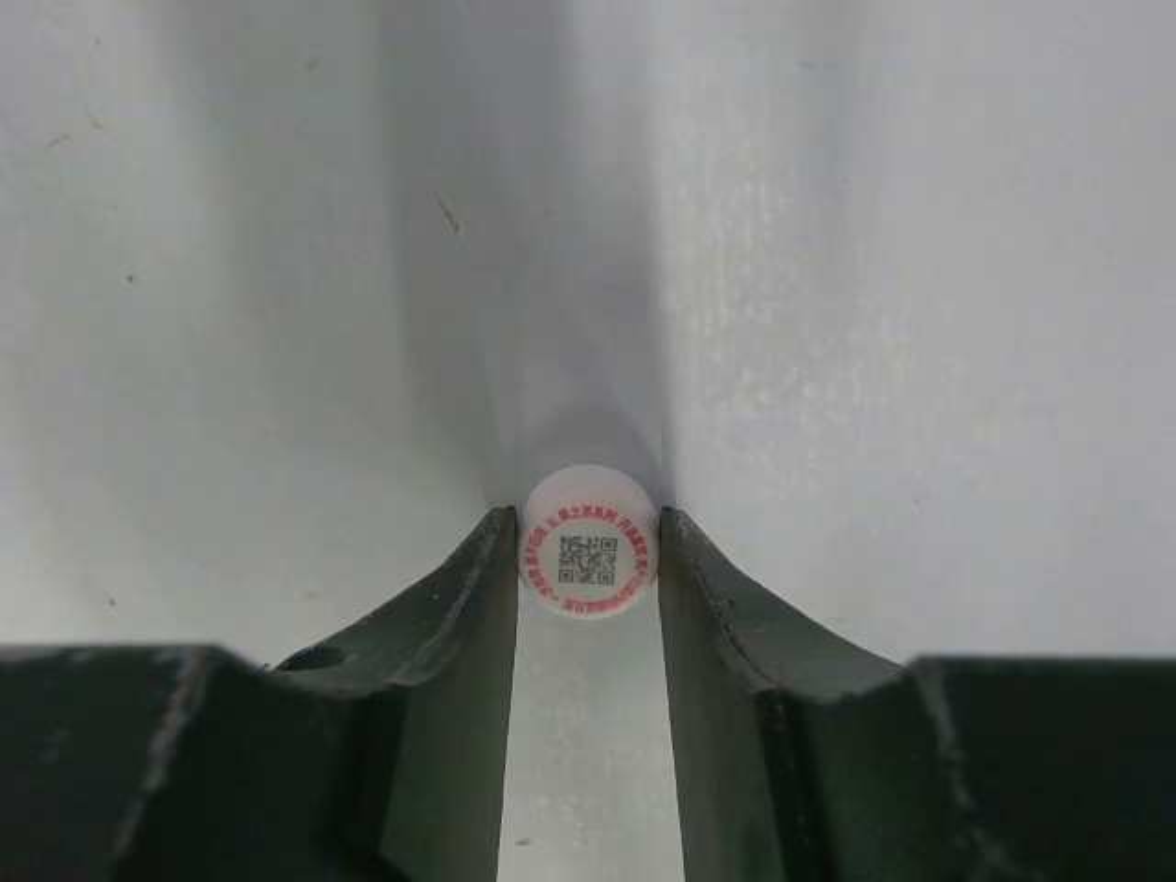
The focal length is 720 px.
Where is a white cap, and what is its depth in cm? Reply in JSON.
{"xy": [590, 519], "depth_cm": 14.0}
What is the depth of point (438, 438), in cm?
14.5
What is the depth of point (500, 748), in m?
0.117
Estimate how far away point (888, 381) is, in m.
0.141
